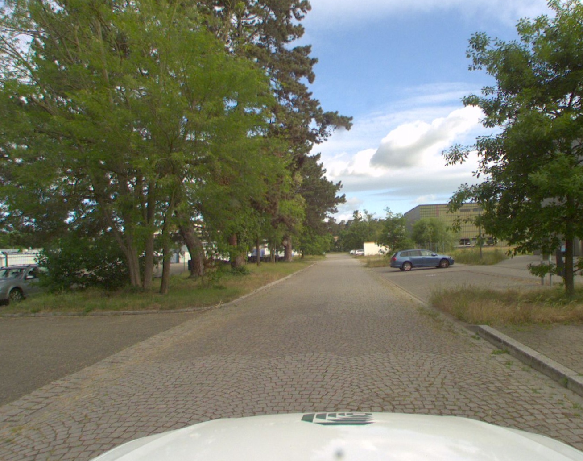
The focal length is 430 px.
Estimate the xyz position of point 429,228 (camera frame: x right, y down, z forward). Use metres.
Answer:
(24.83, -0.30, 74.76)

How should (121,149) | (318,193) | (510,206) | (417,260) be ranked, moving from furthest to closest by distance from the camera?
(318,193) > (417,260) > (121,149) > (510,206)

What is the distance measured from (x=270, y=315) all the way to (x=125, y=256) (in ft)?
22.9

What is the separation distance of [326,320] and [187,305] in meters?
5.58

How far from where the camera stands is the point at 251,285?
20112 mm

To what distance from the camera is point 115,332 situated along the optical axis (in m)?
9.94

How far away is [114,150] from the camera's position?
12761 mm

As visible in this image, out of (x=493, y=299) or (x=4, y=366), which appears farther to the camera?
(x=493, y=299)

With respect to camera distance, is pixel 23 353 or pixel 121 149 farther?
pixel 121 149

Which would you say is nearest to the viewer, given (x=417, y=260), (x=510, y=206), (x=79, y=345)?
(x=79, y=345)

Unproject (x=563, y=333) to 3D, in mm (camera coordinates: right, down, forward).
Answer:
(4254, 1578, 6308)

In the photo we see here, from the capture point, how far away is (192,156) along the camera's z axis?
454 inches

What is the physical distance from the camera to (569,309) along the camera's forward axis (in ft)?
24.0

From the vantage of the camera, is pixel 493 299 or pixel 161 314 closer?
pixel 493 299

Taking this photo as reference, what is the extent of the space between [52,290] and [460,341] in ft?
48.7

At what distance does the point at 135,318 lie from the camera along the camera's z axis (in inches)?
477

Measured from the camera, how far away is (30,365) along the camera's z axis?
7127 millimetres

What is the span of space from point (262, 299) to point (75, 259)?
628 cm

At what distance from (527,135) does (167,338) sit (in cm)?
823

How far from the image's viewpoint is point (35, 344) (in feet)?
29.1

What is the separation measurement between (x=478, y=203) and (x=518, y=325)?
3927mm

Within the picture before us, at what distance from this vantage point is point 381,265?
130ft

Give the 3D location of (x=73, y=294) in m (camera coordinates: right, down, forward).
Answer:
(-7.51, 2.23, 15.86)
